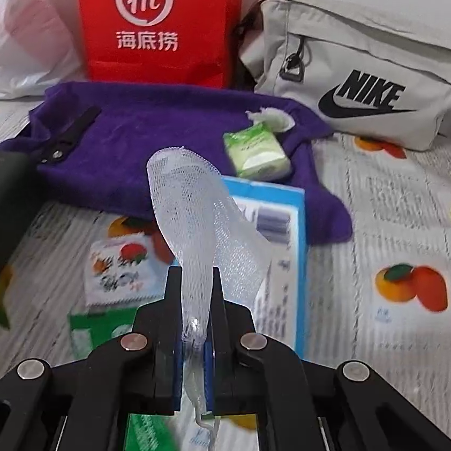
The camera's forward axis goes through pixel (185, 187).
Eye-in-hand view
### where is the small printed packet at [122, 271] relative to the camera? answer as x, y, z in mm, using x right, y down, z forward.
(-58, 65, 262)

